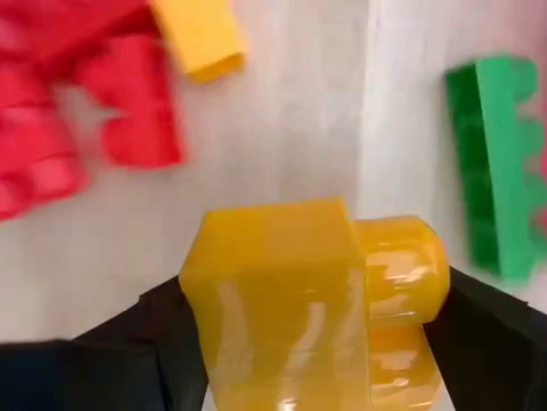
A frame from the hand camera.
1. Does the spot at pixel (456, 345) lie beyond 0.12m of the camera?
no
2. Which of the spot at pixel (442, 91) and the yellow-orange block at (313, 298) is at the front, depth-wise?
yellow-orange block at (313, 298)
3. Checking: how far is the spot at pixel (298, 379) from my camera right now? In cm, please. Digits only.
8.1
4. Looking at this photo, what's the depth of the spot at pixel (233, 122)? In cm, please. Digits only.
21.4
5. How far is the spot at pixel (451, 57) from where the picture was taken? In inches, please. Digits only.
8.3
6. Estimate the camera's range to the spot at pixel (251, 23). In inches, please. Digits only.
8.1
